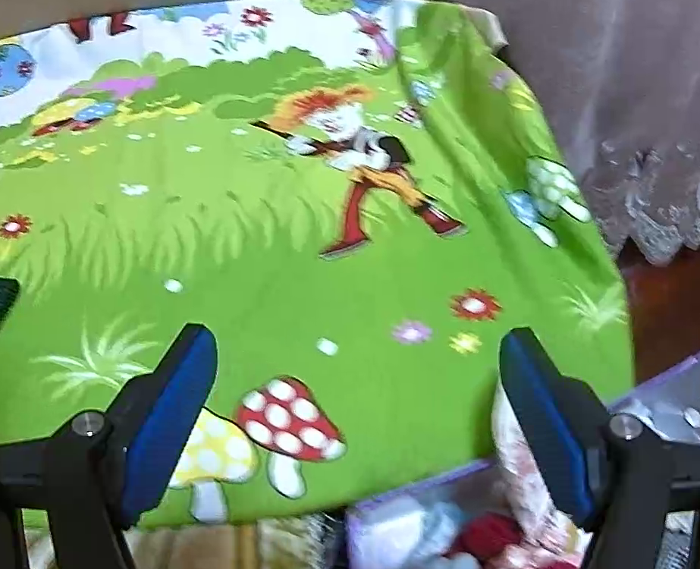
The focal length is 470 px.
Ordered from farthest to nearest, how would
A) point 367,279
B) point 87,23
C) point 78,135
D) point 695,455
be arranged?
point 87,23, point 78,135, point 367,279, point 695,455

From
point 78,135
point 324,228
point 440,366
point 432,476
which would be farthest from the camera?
point 78,135

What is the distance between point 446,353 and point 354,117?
0.283 m

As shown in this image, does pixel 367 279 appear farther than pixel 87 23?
No

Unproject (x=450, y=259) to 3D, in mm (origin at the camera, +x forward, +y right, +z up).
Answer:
(345, 75, 18)

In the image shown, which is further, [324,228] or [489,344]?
[324,228]

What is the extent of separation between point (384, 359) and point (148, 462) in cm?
22.1

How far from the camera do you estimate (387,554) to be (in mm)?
224

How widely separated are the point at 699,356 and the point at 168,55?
0.683 m

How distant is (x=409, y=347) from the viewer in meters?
0.296

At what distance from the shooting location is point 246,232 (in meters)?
0.354

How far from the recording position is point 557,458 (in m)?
0.079

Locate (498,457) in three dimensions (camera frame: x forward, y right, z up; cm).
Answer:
(22.6, 7.6, -9.3)

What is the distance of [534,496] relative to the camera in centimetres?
22.6

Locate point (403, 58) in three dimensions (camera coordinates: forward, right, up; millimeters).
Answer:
(493, 63, 259)

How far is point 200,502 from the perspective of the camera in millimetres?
227

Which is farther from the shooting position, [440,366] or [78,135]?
[78,135]

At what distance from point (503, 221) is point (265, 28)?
436 mm

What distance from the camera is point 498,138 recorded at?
392 mm

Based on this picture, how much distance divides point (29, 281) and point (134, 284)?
0.097m

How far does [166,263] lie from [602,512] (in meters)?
0.325

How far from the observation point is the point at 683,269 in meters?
1.123

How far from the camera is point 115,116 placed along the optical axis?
0.464m
